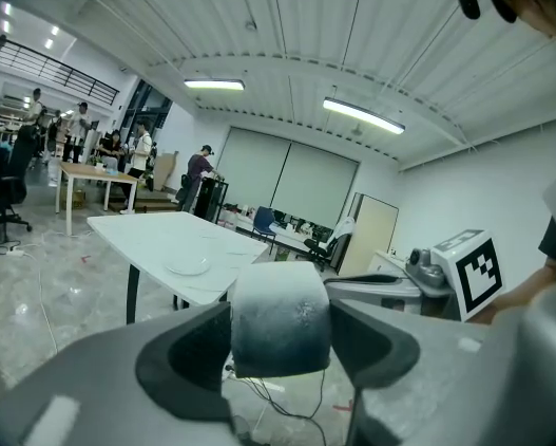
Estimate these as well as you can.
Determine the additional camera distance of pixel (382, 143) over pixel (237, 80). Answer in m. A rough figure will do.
0.9
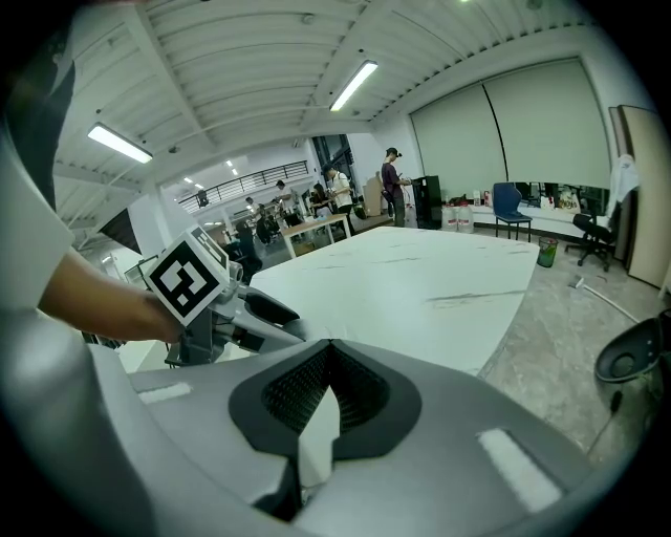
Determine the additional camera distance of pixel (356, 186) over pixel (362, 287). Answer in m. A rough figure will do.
4.9
